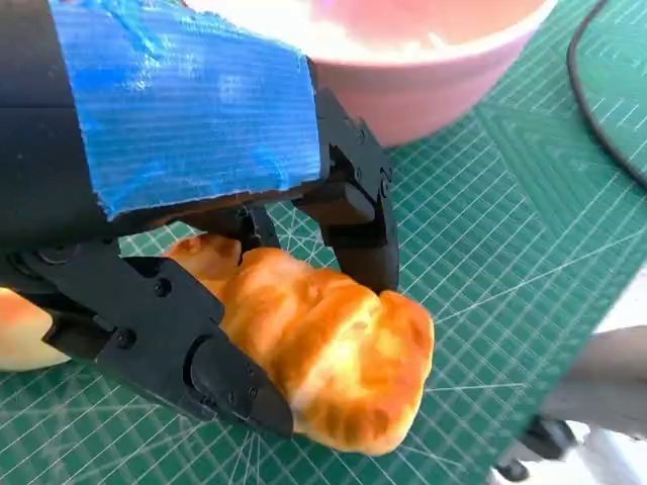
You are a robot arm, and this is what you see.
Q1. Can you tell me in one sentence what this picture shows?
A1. A black robotic gripper with blue tape on it is closed around a golden-brown, bread-like item above a green gridded mat, with a pink bowl behind it.

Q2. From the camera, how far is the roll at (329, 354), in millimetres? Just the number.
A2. 113

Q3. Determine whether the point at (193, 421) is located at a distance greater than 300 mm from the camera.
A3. no

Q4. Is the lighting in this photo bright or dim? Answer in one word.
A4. Bright

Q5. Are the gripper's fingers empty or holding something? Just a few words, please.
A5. Holding something

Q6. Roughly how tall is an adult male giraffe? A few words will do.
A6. About 5 to 5.5 metres

